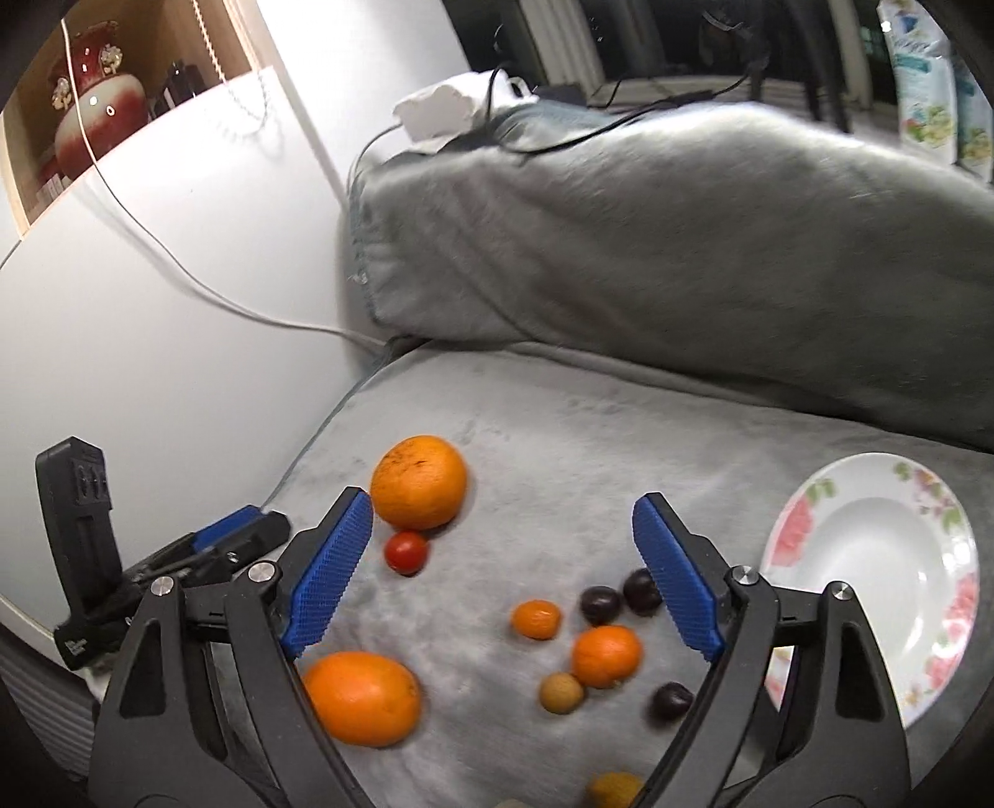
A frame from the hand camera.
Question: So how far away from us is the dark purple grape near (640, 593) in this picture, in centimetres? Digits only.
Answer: 17.8

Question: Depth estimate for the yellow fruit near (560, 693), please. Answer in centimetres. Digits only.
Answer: 14.8

